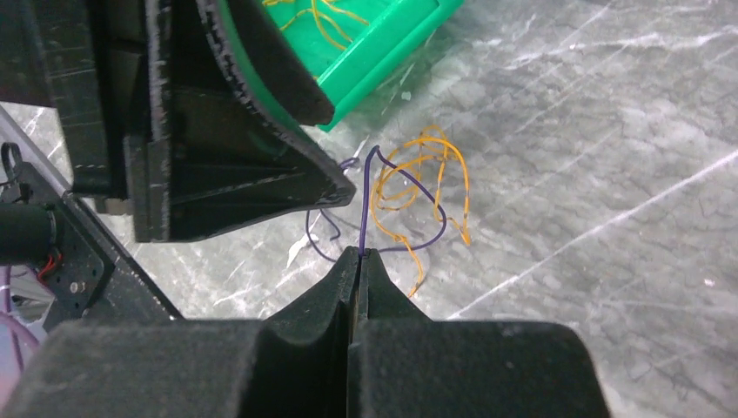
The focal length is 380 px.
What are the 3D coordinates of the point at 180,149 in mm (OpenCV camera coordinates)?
(-62, -18, 119)

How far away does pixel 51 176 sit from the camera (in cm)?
41.4

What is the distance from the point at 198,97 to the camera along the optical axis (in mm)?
106

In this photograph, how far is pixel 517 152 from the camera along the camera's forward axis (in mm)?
232

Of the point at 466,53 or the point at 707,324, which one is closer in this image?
the point at 707,324

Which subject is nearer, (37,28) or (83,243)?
(37,28)

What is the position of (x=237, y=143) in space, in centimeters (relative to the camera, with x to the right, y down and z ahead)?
(-4.6, -2.1, 12.5)

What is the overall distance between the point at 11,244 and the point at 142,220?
0.353m

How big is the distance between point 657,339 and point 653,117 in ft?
0.394

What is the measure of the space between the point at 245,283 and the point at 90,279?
182mm

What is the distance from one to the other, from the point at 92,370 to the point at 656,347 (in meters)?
0.248

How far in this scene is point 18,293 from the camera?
15.83 inches

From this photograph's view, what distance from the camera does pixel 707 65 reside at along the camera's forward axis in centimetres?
19.9

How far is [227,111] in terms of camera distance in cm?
11.4

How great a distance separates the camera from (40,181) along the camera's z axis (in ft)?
1.348

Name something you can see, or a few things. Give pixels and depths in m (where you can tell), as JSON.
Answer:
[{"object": "purple cable", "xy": [365, 209]}, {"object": "green bin", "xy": [384, 39], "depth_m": 0.228}]

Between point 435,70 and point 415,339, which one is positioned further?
point 435,70

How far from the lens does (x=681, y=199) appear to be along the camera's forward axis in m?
0.199
